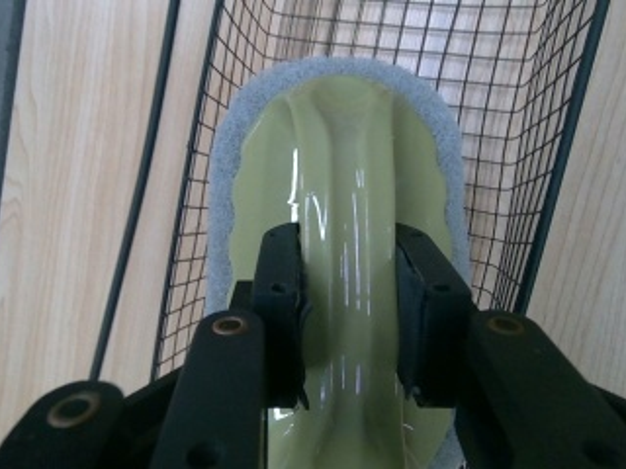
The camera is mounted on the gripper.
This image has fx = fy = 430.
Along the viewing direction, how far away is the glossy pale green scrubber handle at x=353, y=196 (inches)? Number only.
3
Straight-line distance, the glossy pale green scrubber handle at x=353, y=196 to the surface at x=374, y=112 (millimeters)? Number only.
21
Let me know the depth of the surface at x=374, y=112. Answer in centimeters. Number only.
9
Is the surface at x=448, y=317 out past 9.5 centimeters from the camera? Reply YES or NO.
NO
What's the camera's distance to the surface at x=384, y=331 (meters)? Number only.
0.08
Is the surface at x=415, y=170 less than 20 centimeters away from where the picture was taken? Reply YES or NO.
YES
